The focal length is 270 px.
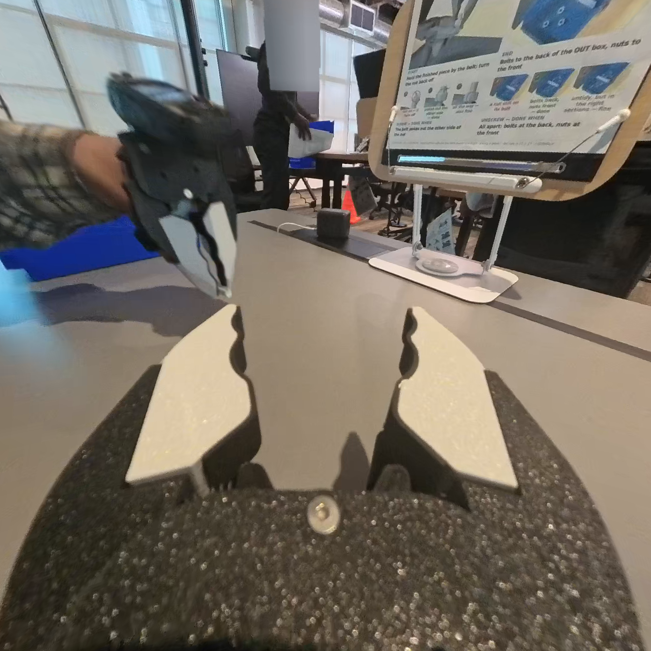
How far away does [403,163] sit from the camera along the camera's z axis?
0.442 metres

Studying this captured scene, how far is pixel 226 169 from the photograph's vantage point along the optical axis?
2.556m

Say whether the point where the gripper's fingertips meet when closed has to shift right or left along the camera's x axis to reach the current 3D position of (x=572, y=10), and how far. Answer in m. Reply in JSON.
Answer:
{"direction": "right", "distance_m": 0.254}

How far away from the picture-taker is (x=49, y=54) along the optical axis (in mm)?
3259

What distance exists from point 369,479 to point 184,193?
0.912 feet

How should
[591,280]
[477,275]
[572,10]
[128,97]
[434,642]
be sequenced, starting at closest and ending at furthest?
[434,642] < [128,97] < [572,10] < [477,275] < [591,280]

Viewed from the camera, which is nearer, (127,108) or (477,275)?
(127,108)

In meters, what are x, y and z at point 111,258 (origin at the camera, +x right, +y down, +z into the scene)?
(-0.376, -0.117, 0.479)

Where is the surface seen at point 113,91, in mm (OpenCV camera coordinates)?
(-152, -168, 195)

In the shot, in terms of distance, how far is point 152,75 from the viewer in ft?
12.894

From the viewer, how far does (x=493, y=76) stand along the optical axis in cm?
33.6

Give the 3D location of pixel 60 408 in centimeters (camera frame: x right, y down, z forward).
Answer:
(-22.4, 7.0, 23.0)

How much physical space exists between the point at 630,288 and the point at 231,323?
4.487ft

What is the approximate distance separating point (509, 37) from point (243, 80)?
178.00 inches

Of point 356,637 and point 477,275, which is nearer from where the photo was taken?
point 356,637

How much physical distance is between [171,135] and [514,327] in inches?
15.86

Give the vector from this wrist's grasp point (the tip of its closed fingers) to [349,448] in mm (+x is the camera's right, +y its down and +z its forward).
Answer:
(18, 102, 61)

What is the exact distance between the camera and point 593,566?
0.047m

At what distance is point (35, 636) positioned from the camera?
0.128ft

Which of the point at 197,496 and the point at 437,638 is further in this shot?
the point at 197,496

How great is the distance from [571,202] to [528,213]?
120 mm

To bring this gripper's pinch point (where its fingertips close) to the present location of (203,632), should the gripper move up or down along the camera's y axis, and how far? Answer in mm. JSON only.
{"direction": "down", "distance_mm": 51}

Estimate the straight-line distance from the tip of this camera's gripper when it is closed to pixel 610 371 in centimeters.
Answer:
33.0

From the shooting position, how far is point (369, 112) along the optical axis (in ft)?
6.198

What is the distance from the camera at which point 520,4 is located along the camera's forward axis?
0.307 meters

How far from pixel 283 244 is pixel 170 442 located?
59.1 cm

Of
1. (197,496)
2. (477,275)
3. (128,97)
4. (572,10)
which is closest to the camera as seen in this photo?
(197,496)
